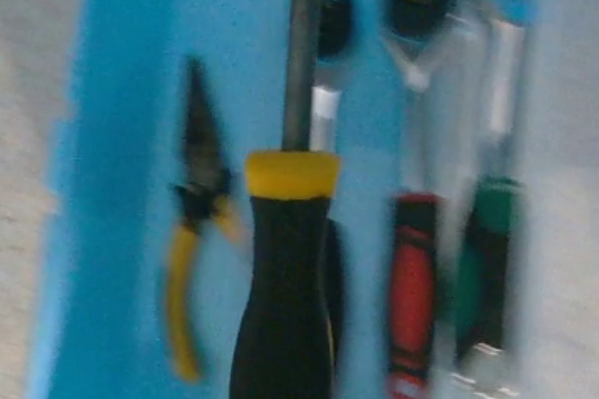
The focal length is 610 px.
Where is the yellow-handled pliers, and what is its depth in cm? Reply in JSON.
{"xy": [203, 198], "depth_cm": 29.7}
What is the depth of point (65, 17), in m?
0.35
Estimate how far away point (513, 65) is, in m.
0.19
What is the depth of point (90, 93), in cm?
26.4
